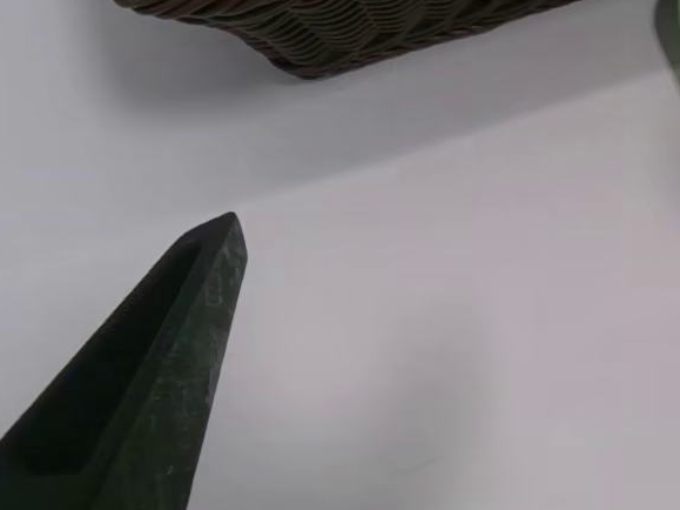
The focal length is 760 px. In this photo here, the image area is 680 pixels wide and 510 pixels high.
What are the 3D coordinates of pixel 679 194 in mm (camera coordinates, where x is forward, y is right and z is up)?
(277, 131, 24)

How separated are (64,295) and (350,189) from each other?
12.7 cm

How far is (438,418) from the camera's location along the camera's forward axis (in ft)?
0.89

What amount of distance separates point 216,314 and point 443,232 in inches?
7.75

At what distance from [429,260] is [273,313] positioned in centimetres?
6.5

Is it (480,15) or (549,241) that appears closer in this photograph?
(549,241)

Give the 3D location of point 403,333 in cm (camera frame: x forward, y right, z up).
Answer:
(28.8, 2.5, -3.0)

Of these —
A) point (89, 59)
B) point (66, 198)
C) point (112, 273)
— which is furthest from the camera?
point (89, 59)

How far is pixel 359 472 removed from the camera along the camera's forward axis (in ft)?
0.89

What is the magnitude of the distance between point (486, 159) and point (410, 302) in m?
0.07

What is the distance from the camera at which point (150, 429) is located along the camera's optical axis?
0.09 metres

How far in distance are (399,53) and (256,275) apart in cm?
11.5

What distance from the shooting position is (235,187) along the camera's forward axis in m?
0.34

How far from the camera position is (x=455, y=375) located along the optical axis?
0.903 feet

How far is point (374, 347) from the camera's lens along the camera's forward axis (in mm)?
289

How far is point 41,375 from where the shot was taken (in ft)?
1.07

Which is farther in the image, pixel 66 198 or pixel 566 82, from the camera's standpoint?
pixel 66 198

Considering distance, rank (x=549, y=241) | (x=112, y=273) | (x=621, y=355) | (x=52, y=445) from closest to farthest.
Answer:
(x=52, y=445) < (x=621, y=355) < (x=549, y=241) < (x=112, y=273)

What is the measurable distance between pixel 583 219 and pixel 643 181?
2.9cm

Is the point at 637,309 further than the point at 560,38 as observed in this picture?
No

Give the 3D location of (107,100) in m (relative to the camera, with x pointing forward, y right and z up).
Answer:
(0.374, -0.105, 0.071)

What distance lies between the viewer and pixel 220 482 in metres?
0.29

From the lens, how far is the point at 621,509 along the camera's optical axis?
24.1 centimetres
